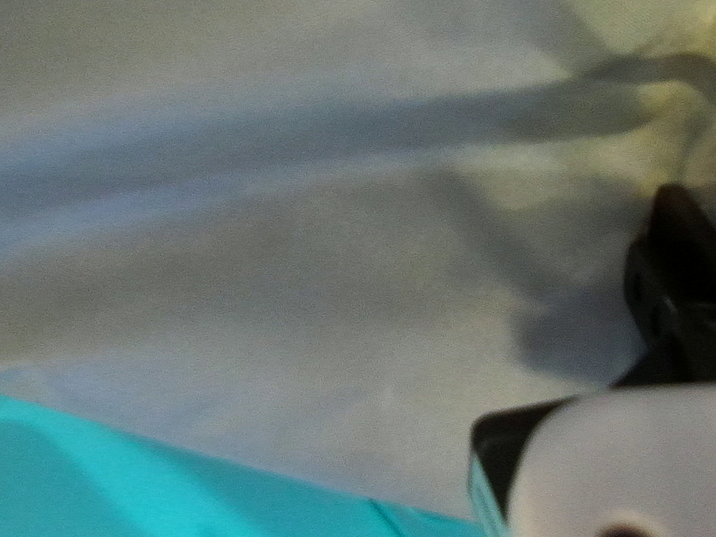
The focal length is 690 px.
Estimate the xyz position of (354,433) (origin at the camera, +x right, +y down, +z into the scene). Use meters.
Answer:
(0.000, 0.039, 0.166)

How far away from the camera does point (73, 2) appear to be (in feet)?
0.472

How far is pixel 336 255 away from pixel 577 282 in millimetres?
59

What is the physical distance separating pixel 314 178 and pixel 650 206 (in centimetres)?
8.3

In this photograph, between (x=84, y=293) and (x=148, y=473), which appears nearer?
(x=84, y=293)

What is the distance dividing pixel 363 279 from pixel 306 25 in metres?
0.059

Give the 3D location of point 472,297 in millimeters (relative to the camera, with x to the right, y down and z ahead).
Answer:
(28, 7, 164)

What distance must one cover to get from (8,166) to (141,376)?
2.04 inches

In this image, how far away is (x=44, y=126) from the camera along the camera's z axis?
0.476 feet

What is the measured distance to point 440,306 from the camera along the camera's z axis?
0.536ft

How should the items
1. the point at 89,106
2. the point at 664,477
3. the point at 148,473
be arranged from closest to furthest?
the point at 664,477 < the point at 89,106 < the point at 148,473

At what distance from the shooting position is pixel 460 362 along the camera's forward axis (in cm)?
16.6

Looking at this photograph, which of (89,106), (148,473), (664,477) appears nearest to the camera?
(664,477)

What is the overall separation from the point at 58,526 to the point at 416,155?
170 millimetres

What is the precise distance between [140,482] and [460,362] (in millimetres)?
130

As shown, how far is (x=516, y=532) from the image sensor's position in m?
0.070

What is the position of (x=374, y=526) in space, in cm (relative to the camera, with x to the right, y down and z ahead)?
(0.7, 9.9, 26.8)

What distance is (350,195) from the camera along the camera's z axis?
0.523 feet

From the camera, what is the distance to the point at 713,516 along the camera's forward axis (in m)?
0.064

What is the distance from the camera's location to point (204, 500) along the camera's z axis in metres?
0.246

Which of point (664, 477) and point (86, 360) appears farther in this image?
point (86, 360)

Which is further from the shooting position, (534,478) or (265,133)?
(265,133)

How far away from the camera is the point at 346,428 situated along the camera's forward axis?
16.6 centimetres
